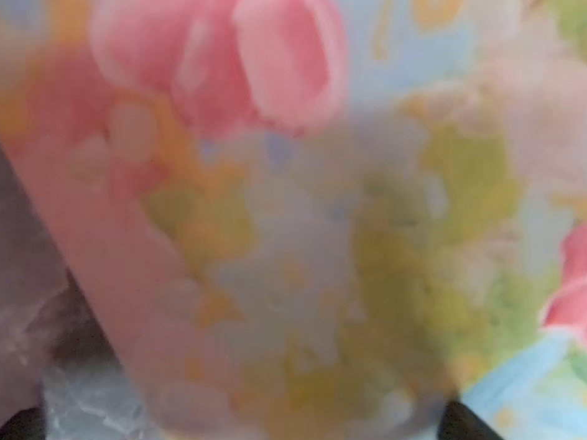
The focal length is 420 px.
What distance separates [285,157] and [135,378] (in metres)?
0.058

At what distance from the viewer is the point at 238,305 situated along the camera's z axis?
88 mm

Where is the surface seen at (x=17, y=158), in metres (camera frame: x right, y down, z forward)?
(-0.053, -0.011, 0.073)

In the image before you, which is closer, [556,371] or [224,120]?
[224,120]

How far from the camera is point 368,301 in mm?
91

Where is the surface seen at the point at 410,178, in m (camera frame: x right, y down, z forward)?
(0.021, -0.007, 0.081)

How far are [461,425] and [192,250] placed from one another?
6.4 cm

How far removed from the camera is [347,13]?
0.066 metres

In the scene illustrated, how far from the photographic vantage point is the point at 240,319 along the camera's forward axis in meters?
0.090

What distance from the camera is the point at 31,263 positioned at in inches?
3.19

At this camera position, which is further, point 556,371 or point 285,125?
point 556,371

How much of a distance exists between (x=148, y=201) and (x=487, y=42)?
0.209 ft

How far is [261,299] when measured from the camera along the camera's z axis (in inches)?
3.48

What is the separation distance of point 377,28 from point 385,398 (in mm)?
74

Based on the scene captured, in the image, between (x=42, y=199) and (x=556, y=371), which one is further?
(x=556, y=371)

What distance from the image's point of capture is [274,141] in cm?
7.6

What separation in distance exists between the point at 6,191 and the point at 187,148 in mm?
37

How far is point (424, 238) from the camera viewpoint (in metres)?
0.087

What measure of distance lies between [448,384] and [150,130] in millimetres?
82

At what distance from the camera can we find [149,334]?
0.293 ft

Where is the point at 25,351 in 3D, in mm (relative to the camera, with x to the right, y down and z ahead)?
(-60, 27, 88)
